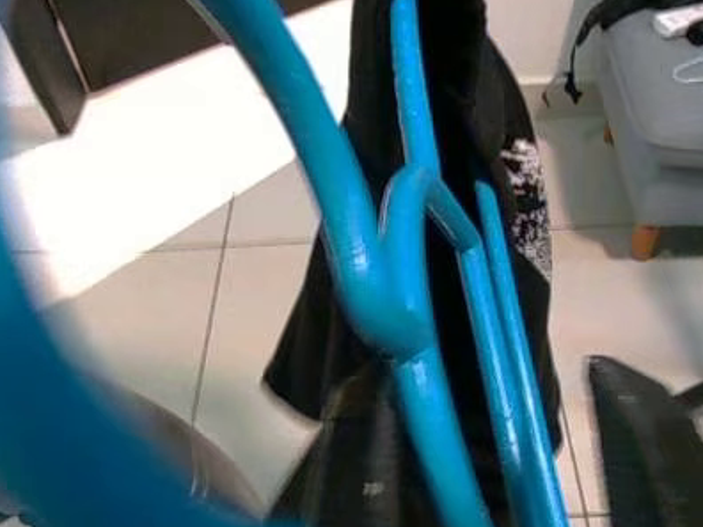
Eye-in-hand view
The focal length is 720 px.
The spot at pixel column 368, row 263 sits 8.2 centimetres from the camera.
The estimated depth of the spot at pixel column 396, row 403 from the camera is 8.8 centimetres.
In this photo, of the spot at pixel column 347, row 510 and the spot at pixel column 118, row 526, the one closer to the camera is the spot at pixel column 118, row 526.
distance from the spot at pixel column 118, row 526 to the spot at pixel column 368, row 263 is roughly 3.9 centimetres
Measured from the camera, the spot at pixel column 350, row 201 is 8.2 centimetres away.
The spot at pixel column 373, row 245 appears at a camera distance of 8.3 centimetres.
Seen from the camera, the spot at pixel column 306, row 160 lies at a depth of 8.3 centimetres.
